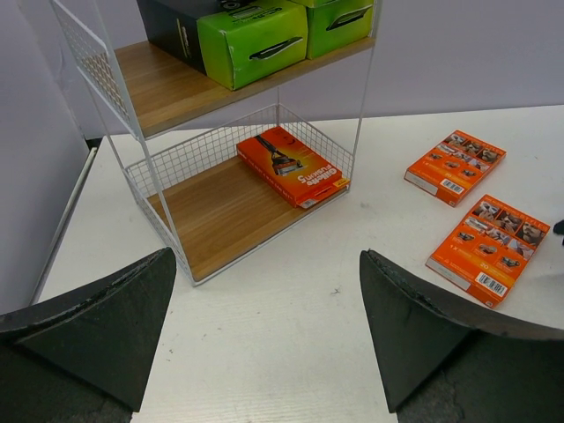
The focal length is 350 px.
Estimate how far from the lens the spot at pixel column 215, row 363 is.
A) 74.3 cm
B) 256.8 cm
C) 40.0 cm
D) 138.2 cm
C)
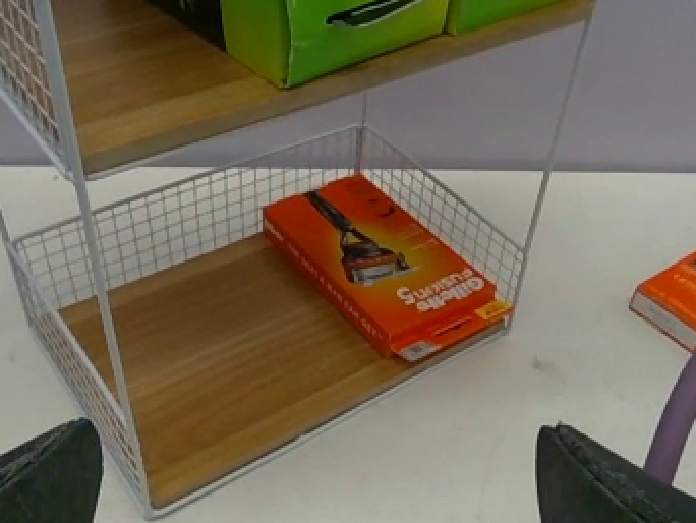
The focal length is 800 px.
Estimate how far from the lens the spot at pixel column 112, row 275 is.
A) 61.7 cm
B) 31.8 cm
A)
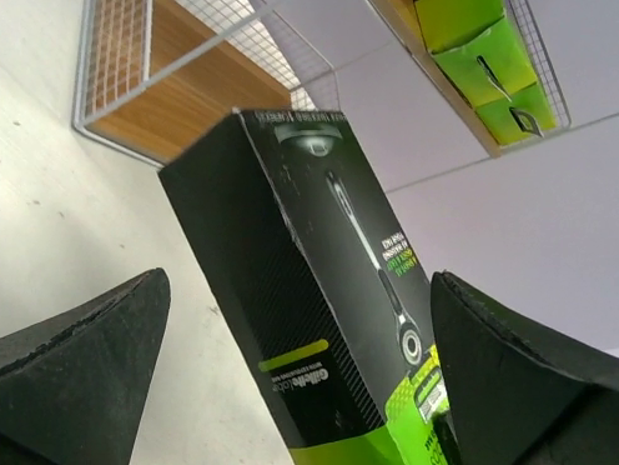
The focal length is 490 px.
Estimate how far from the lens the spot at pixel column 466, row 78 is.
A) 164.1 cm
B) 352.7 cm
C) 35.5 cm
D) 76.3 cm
C)
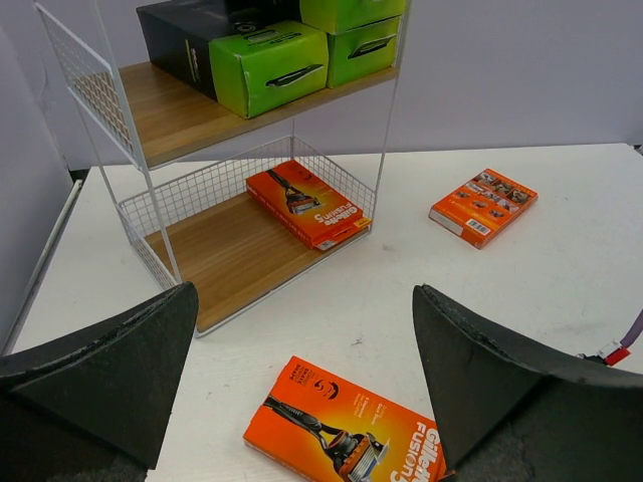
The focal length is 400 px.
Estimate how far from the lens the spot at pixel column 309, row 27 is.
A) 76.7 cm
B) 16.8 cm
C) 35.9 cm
C)
